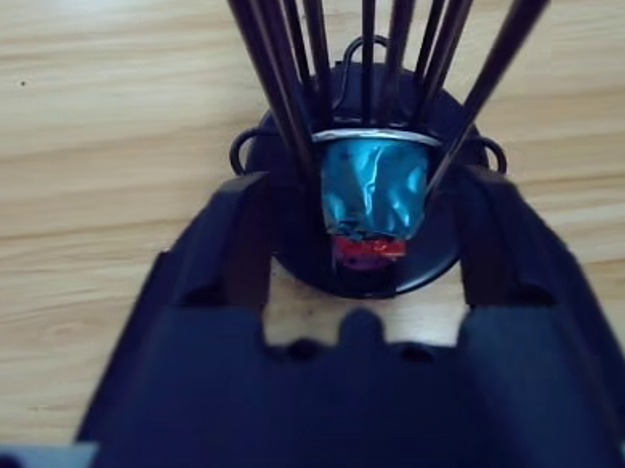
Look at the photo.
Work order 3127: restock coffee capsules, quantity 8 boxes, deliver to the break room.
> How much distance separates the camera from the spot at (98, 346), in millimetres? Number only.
217
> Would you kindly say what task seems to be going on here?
Picking or placing a shiny capsule at a black wire rack
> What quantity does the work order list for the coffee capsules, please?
8 boxes
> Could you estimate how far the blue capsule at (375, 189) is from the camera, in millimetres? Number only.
113
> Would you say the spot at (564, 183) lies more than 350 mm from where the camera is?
no
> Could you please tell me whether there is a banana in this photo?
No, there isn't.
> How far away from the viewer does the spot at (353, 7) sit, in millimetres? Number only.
235
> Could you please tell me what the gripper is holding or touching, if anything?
The gripper's jaws look open and do not clearly hold anything.
